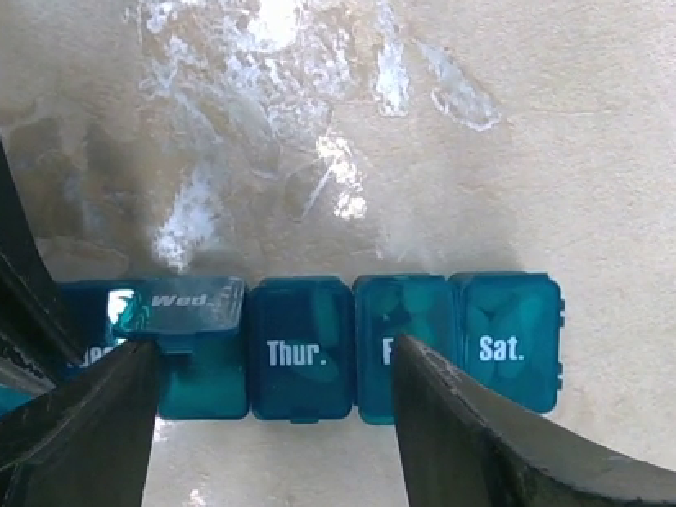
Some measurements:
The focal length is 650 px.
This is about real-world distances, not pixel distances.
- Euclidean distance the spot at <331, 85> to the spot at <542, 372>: 10cm
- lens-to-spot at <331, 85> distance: 19cm
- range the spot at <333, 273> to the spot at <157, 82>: 8cm
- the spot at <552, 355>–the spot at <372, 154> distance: 8cm
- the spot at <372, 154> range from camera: 20cm
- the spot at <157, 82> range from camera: 19cm
